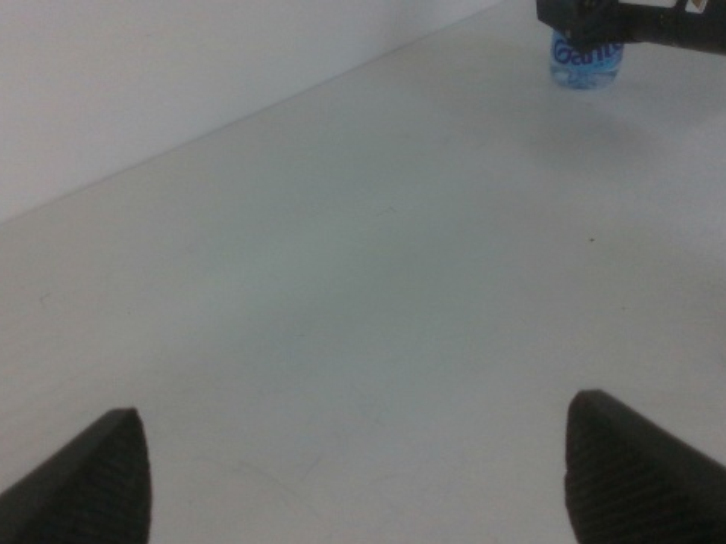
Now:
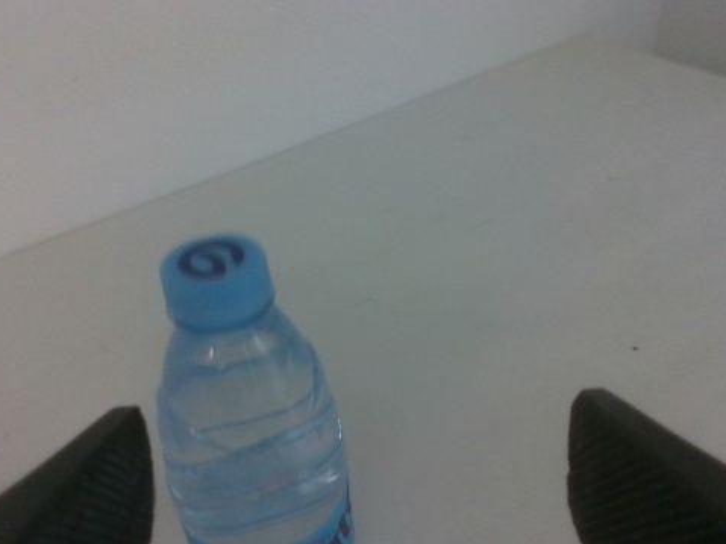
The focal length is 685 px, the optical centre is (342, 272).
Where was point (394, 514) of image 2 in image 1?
[414, 359]
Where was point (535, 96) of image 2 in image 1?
[535, 33]
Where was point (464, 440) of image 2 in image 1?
[465, 310]
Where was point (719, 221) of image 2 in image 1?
[677, 140]
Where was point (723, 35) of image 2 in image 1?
out of view
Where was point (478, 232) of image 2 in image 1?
[480, 156]
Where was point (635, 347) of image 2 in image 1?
[597, 241]
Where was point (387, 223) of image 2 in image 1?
[406, 152]
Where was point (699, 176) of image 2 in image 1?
[667, 101]
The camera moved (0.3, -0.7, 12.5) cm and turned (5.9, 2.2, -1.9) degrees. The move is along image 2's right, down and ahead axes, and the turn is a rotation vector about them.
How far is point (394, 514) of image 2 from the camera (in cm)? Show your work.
Same point in image 1: (414, 359)
Lens distortion: small
Corrected for the turn = (414, 359) rotated by (-5.9, -2.2, 1.9) degrees = (384, 433)
Shift in y = 433 − 514 = -81 px
Pixels from centre = 433 − 272 = 161 px
Depth = (focal length × move down − pixels from centre × move ahead) ÷ shift = (685 × (-0.7) − 161 × 12.5) ÷ (-81) = (-479.5 − 2012.5) ÷ (-81) = -2492 ÷ (-81) = 30.8 cm
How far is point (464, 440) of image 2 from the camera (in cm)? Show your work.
Same point in image 1: (465, 310)
Lens distortion: small
Corrected for the turn = (465, 310) rotated by (-5.9, -2.2, 1.9) degrees = (437, 385)
Shift in y = 385 − 440 = -55 px
Pixels from centre = 385 − 272 = 113 px
Depth = (focal length × move down − pixels from centre × move ahead) ÷ shift = (685 × (-0.7) − 113 × 12.5) ÷ (-55) = (-479.5 − 1412.5) ÷ (-55) = -1892 ÷ (-55) = 34.4 cm
